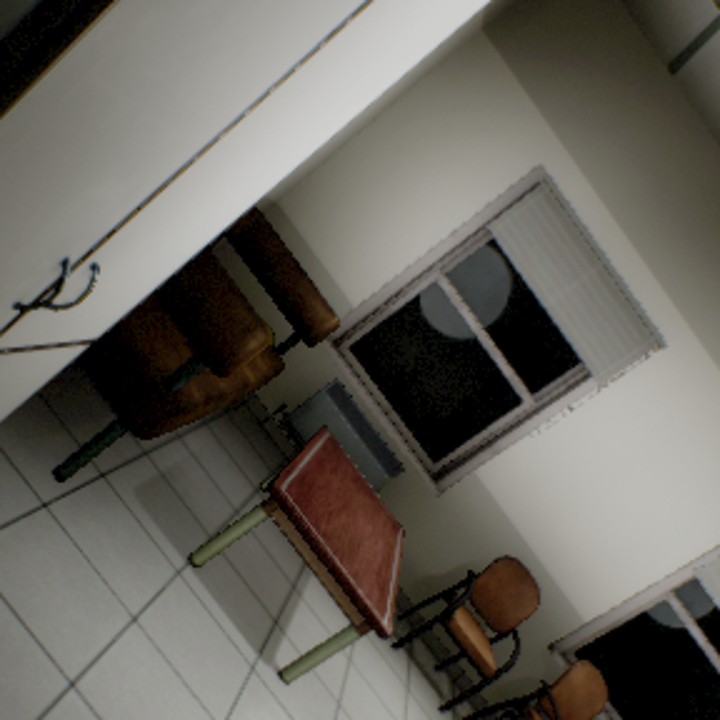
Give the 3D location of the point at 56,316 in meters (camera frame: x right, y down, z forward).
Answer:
(-0.69, -0.09, 1.78)

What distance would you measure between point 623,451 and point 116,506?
3.58 m

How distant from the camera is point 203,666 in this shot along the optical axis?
2803mm

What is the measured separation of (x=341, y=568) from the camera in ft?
10.4

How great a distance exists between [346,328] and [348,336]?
5.0 inches

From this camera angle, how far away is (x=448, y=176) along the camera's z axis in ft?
17.7

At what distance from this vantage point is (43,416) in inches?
119

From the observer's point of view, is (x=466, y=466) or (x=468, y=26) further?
(x=466, y=466)

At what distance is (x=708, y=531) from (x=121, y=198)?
16.4 feet

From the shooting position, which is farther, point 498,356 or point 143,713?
point 498,356

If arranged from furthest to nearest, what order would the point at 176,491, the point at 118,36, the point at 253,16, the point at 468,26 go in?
the point at 468,26 > the point at 176,491 > the point at 253,16 > the point at 118,36

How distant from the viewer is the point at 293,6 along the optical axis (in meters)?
1.32

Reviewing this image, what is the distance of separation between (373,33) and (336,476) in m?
2.75

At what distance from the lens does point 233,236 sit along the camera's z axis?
15.0ft

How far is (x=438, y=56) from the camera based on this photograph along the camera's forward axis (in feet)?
17.0

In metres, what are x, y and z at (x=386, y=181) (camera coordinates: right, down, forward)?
(0.14, -1.10, 5.44)

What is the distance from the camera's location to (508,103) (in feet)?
17.6

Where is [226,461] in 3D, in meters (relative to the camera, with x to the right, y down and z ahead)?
(-0.78, 0.59, 4.49)

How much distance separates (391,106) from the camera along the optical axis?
17.7 feet

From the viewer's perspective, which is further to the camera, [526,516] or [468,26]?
[526,516]

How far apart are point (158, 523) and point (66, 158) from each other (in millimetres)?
2331

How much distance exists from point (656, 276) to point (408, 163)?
171 cm

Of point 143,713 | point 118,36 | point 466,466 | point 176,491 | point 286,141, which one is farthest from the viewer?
point 466,466
